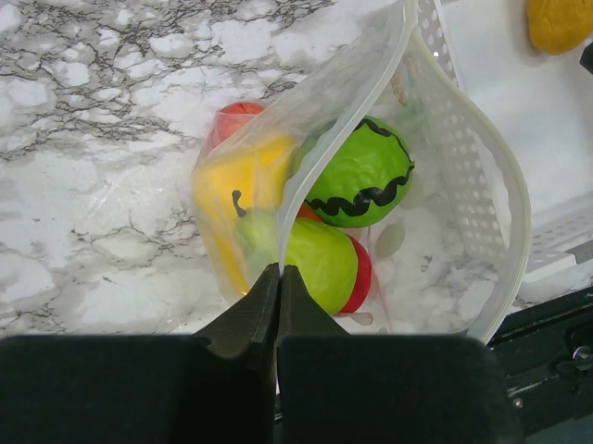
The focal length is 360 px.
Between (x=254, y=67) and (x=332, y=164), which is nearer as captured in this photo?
(x=332, y=164)

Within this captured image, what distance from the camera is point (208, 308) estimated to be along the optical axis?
1.200 feet

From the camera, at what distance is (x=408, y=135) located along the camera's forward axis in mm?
385

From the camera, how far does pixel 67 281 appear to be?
34.3 centimetres

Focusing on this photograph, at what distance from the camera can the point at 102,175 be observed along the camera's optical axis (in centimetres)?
34.2

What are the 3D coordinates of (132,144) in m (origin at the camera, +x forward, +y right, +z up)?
(0.344, -0.160, 0.078)

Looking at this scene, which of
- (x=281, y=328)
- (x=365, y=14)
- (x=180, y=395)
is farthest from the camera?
(x=365, y=14)

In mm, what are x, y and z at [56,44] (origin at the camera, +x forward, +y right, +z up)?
(328, -222, 166)

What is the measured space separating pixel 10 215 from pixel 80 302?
0.331ft

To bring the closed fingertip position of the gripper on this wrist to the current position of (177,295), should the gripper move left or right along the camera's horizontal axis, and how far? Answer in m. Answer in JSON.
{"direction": "left", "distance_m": 0.115}

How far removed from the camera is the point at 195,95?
34.9 centimetres

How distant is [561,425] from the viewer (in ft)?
1.44

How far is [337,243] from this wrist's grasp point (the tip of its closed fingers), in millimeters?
91

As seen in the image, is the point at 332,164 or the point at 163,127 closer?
the point at 332,164

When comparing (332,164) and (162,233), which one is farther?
(162,233)

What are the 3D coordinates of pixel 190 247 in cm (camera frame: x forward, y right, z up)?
(35.9, -10.8, -2.1)

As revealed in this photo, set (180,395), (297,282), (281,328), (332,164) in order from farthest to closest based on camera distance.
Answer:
(332,164), (297,282), (281,328), (180,395)

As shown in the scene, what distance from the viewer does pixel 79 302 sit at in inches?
13.64

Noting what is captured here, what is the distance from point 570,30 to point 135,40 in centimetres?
41.6

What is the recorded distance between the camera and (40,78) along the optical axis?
0.33m

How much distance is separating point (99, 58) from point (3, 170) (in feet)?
0.44

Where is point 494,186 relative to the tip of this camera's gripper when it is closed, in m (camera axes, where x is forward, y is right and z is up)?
(0.166, 0.177, 0.054)

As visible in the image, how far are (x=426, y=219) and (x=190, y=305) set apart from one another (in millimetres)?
265

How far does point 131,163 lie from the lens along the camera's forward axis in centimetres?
34.5

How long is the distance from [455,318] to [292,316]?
1.232 ft

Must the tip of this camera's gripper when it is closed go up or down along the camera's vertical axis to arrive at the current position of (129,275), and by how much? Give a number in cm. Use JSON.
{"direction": "down", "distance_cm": 2.9}

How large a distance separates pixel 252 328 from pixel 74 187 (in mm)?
331
